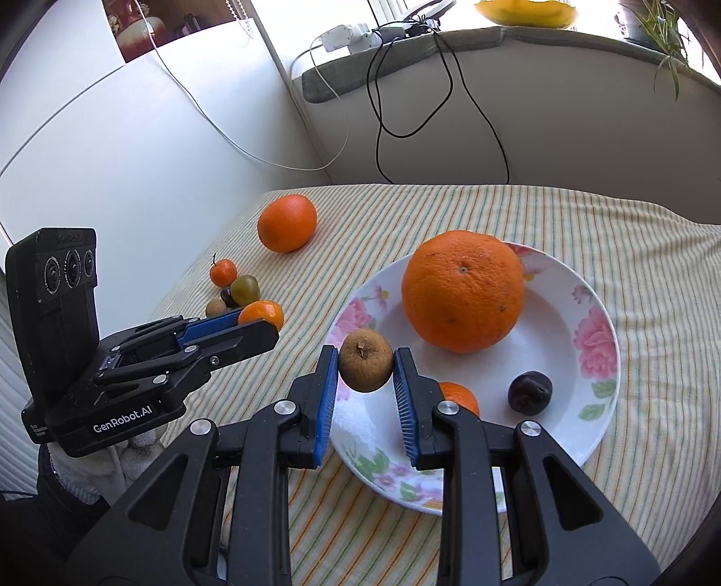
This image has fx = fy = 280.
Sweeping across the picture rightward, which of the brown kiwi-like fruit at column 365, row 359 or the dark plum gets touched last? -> the dark plum
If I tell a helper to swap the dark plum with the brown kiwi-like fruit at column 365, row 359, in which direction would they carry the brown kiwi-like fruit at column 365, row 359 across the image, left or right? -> right
